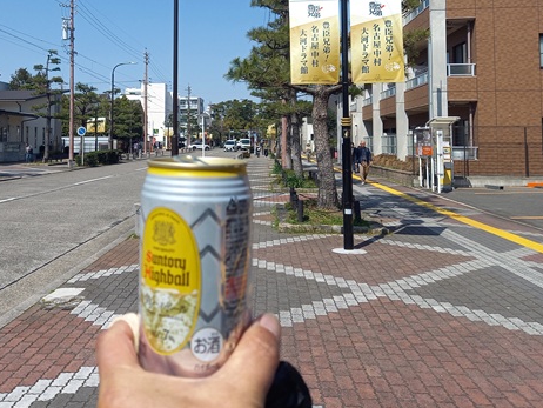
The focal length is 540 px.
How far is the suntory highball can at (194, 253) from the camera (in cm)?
32.2
